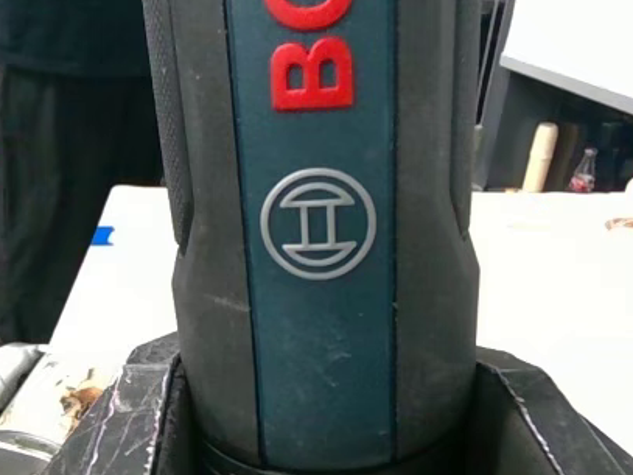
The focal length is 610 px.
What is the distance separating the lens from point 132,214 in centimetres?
65.1

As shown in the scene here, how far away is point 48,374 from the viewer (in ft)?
0.783

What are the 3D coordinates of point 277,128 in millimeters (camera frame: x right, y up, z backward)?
(-4, 11, -61)

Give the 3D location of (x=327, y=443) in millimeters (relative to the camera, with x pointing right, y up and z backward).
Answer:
(1, -23, -68)

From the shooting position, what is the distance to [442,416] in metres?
0.072

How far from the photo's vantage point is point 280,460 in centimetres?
6.9

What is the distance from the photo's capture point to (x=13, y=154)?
0.857 m

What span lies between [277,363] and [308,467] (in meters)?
0.014

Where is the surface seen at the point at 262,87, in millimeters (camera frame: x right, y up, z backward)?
(-5, 14, -60)

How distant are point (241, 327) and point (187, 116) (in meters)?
0.023

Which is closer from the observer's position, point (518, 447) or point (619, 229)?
point (518, 447)

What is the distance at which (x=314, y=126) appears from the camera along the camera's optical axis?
6.1cm

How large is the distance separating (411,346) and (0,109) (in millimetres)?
920

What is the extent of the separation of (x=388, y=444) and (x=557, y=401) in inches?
0.79

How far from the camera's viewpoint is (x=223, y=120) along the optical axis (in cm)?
6.2

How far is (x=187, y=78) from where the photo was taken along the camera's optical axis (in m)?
0.063

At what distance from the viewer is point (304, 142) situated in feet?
0.201

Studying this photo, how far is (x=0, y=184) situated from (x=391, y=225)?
935 millimetres

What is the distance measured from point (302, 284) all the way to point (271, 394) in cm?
1.3

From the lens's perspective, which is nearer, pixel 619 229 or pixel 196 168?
pixel 196 168
